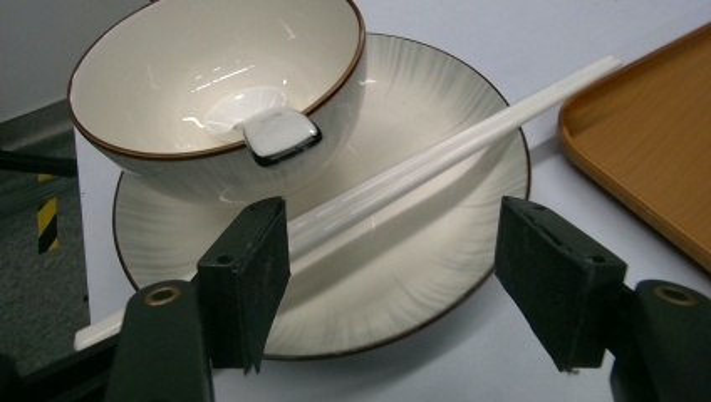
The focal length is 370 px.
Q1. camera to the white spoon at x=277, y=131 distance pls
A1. 9.0 cm

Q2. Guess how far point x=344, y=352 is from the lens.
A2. 11.0 cm

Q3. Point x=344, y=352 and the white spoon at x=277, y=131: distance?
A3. 6.8 cm

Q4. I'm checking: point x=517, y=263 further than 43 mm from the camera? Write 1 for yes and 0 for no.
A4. 1

